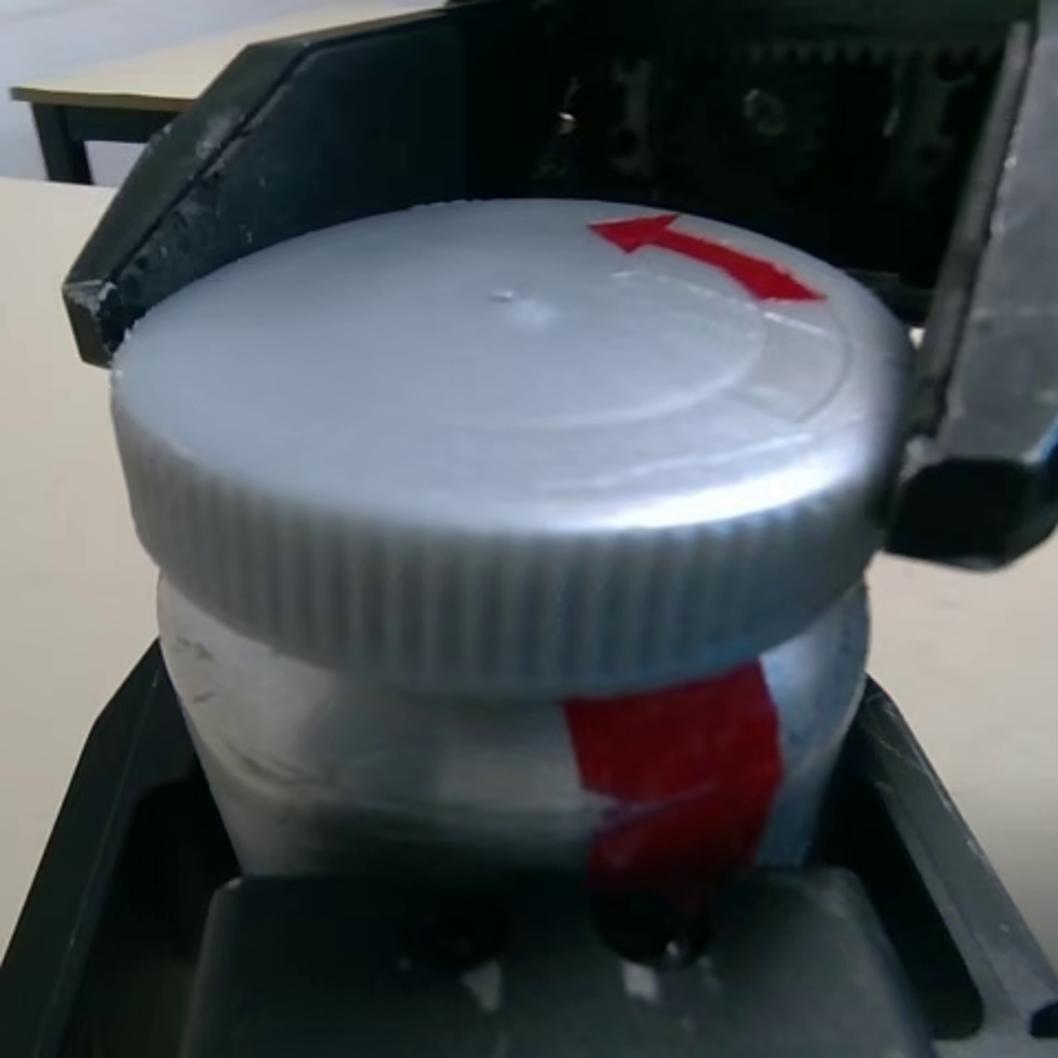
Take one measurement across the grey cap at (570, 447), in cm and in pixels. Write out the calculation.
Real span ≈ 5.5 cm
Edges: (120, 447), (895, 447)
Span in pixels = 895 − 120 = 775 px
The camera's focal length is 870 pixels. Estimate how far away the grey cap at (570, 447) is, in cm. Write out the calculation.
Depth = focal length × real span ÷ span in pixels = 870 × 5.5 ÷ 775 = 6.2 cm
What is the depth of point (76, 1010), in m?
0.064
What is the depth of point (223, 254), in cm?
9.4
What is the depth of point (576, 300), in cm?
7.3
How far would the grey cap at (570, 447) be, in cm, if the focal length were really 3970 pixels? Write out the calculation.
Depth = focal length × real span ÷ span in pixels = 3970 × 5.5 ÷ 775 = 28.2 cm
